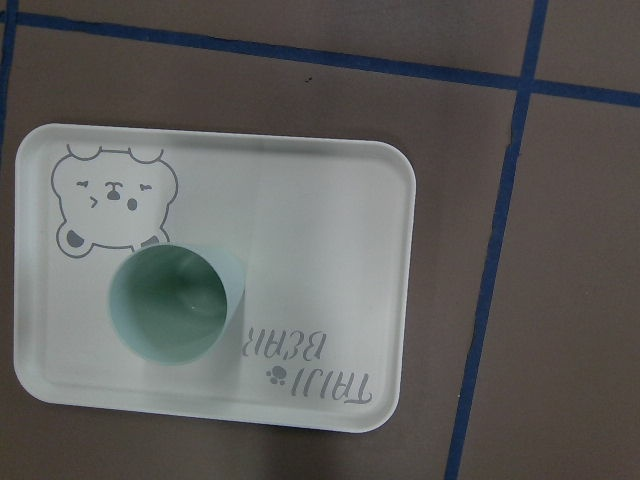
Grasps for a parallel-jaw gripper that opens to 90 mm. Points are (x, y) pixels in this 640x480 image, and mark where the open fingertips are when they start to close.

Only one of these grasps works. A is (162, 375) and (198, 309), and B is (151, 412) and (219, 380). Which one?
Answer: A

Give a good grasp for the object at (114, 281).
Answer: [[137, 246], [204, 359]]

